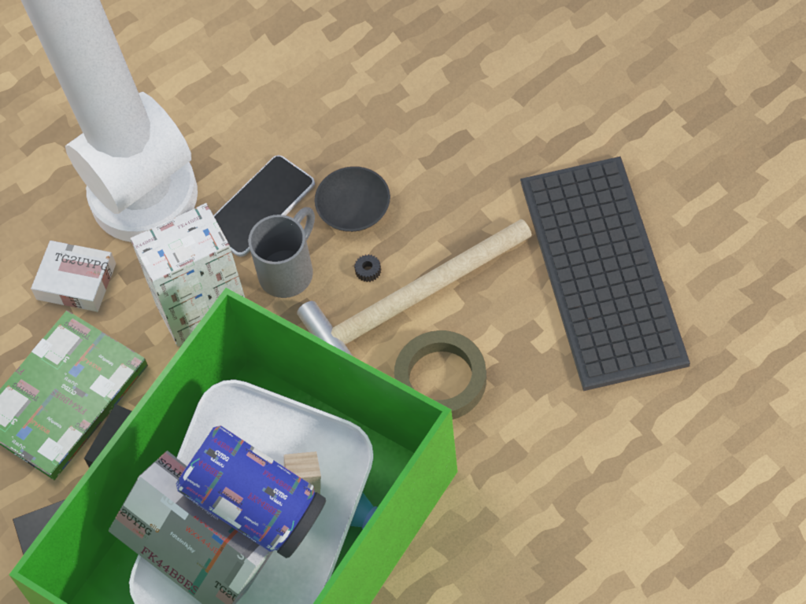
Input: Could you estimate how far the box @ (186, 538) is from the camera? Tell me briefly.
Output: Around 1.97 metres.
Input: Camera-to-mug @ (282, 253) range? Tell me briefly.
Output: That's 2.30 metres.
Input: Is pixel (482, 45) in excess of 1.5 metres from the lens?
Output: yes
